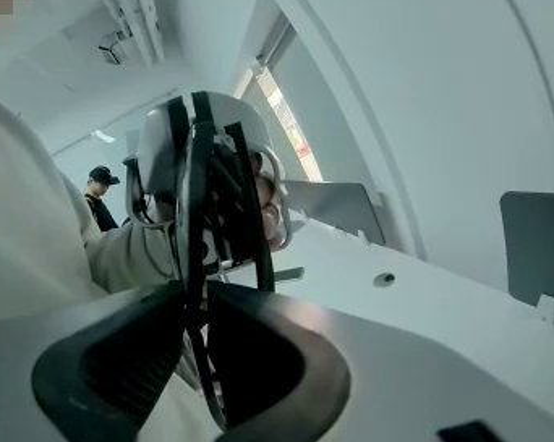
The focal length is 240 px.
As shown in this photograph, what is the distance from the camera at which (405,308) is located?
2.041 ft

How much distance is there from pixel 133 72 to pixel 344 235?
100.77 inches

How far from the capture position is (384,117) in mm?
663

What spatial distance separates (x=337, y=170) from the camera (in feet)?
4.437

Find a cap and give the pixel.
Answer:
(102,177)

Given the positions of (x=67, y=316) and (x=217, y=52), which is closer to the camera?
(x=67, y=316)

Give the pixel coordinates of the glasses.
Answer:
(195,193)

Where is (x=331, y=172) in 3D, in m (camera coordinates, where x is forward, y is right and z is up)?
(1.417, 0.312, 0.265)

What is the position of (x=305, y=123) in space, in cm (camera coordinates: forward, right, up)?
(136.8, 18.2, 54.4)

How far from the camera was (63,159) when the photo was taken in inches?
76.30

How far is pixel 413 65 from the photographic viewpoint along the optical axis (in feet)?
1.586

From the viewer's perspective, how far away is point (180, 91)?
2.205 m

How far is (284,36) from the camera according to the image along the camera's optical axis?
1029 mm

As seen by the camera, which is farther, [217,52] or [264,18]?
[217,52]

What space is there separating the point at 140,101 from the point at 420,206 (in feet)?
8.464

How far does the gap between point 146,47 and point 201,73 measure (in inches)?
25.94

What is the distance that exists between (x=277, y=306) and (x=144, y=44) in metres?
2.638

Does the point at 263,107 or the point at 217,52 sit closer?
the point at 217,52

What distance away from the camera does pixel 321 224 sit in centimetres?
131.4
